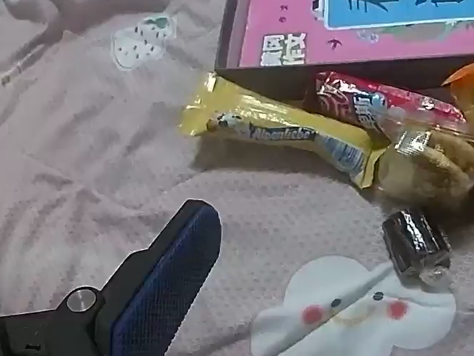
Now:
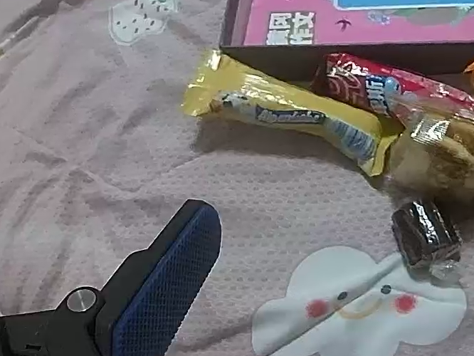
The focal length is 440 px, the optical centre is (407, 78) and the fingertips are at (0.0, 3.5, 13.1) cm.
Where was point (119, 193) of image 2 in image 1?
[124, 211]
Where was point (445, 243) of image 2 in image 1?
[433, 250]
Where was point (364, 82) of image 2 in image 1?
[352, 99]
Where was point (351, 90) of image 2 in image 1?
[340, 107]
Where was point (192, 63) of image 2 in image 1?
[190, 85]
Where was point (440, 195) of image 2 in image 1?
[429, 204]
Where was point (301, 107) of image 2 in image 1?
[293, 124]
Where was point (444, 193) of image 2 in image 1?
[432, 202]
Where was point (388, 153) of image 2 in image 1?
[377, 165]
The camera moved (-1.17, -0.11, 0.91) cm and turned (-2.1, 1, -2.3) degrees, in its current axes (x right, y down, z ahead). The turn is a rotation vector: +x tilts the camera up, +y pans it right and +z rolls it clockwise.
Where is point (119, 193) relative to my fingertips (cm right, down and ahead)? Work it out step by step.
Match in image 1: (124, 211)
Lens distortion: too large to triangulate
Depth: about 20.1 cm
Right of the camera: about -16.1 cm
Down from the camera: about 6.4 cm
Offset = (right, down, depth) - fingertips = (-16.1, 6.4, 20.1) - (0.0, 3.5, 13.1) = (-16.1, 2.9, 7.0) cm
Would the fingertips close on that exact spot? no
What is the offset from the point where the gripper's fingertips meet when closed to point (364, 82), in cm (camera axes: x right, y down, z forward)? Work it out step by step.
Match in image 1: (352, 99)
Lens distortion: small
With the camera's turn undone = (352, 99) rotated by (2.1, -1, 2.3) degrees = (344, 81)
Disparity in x = 344 - 364 = -20 px
Pixels from centre = 344 - 407 = -63 px
Depth = (focal length * move right - pixels from centre * move ahead) / disparity = (440 * (-1.17) - (-63) * 0.91) / (-20) = (-514.8 - (-57.33)) / (-20) = -457.47 / (-20) = 22.9 cm
Right of the camera = (x - centre x) * depth / focal length = (364 - 407) * 22.9 / 440 = -2.2 cm
Down from the camera = (y - centre y) * depth / focal length = (82 - 78) * 22.9 / 440 = 0.2 cm
Offset = (right, down, depth) - fingertips = (-2.2, 0.2, 22.9) - (0.0, 3.5, 13.1) = (-2.2, -3.3, 9.8) cm
Would the fingertips close on that exact spot? no
